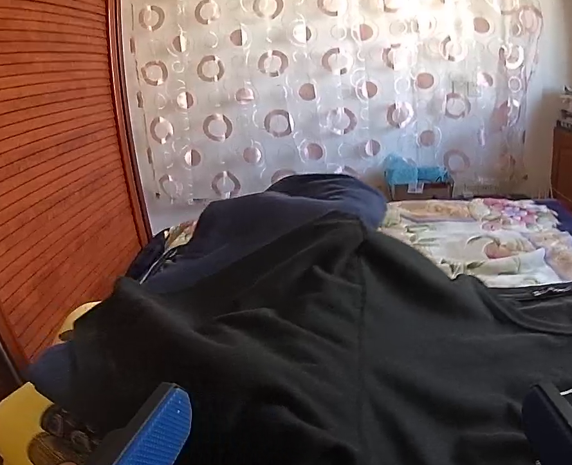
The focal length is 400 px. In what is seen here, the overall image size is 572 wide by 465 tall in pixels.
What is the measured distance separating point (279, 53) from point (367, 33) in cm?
43.6

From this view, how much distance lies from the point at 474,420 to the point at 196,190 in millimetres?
2018

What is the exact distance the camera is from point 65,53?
2.549ft

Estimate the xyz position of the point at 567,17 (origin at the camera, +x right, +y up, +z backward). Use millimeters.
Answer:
(1486, 1291, -1587)

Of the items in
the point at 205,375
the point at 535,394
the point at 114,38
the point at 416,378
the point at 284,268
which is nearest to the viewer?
the point at 535,394

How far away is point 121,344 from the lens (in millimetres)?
178

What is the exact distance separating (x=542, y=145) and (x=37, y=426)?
7.823 feet

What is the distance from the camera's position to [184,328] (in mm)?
166

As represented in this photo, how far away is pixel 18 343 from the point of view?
597 mm

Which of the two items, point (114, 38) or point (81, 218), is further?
point (114, 38)

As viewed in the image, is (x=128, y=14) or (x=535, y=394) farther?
(x=128, y=14)

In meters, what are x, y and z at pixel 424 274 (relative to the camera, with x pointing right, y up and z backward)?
(0.095, -0.028, -0.261)

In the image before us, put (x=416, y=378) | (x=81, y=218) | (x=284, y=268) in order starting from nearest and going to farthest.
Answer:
(x=284, y=268) < (x=416, y=378) < (x=81, y=218)

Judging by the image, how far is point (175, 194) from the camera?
6.947 ft

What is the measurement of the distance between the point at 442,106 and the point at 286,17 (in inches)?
35.75

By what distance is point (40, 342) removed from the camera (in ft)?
2.171

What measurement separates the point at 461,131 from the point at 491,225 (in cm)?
92.7

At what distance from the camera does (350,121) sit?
6.326 ft

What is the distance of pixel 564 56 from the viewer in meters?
1.674

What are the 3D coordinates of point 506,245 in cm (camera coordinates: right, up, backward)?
(62.4, -2.7, -101.5)

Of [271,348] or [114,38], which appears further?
[114,38]

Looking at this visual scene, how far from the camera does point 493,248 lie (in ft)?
3.308

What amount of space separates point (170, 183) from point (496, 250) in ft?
5.481
